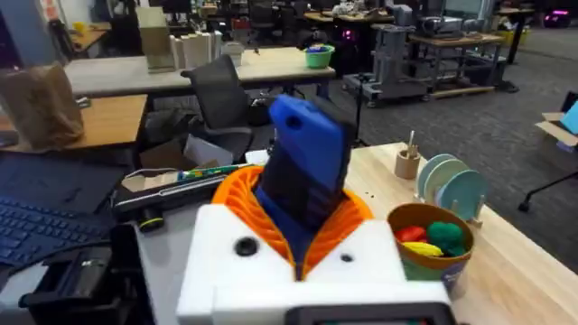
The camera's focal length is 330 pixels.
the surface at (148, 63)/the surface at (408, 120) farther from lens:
The surface at (408, 120).
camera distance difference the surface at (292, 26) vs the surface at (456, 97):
0.9 meters.
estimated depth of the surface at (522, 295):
0.5 meters.
